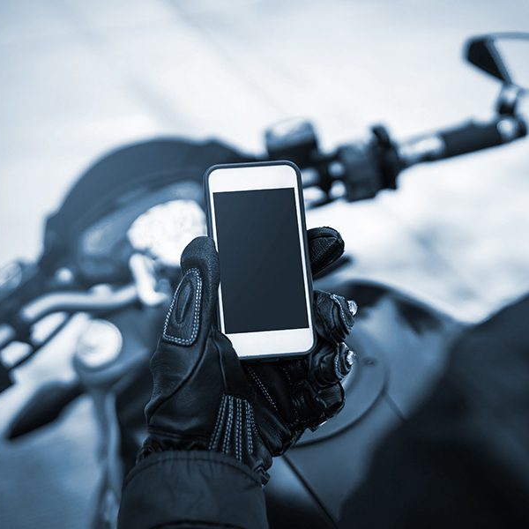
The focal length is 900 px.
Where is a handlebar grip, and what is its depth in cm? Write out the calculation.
Location: (462, 140)
Edges: (399, 155), (525, 124)
Size in the image = sqrt((525 - 399)^2 + (155 - 124)^2) = 130 px
Real size ≈ 13.1 cm
Distance from the camera = focal length * real size / size in the image = 900 * 13.1 / 130 = 90.7 cm
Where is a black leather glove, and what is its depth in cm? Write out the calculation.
Location: (235, 386)
Edges: (142, 451), (343, 250)
Size in the image = sqrt((343 - 142)^2 + (451 - 250)^2) = 284 px
Real size ≈ 21.0 cm
Distance from the camera = focal length * real size / size in the image = 900 * 21.0 / 284 = 66.5 cm
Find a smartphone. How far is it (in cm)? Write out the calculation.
Location: (261, 258)
Edges: (249, 163), (273, 355)
Size in the image = sqrt((273 - 249)^2 + (355 - 163)^2) = 193 px
Real size ≈ 15.4 cm
Distance from the camera = focal length * real size / size in the image = 900 * 15.4 / 193 = 71.8 cm
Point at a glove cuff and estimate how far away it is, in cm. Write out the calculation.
Location: (222, 438)
Edges: (146, 438), (259, 438)
Size in the image = 259 - 146 = 113 px
Real size ≈ 8.2 cm
Distance from the camera = focal length * real size / size in the image = 900 * 8.2 / 113 = 65.3 cm
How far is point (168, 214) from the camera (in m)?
0.818
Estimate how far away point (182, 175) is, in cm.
84.4
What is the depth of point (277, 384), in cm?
73.4
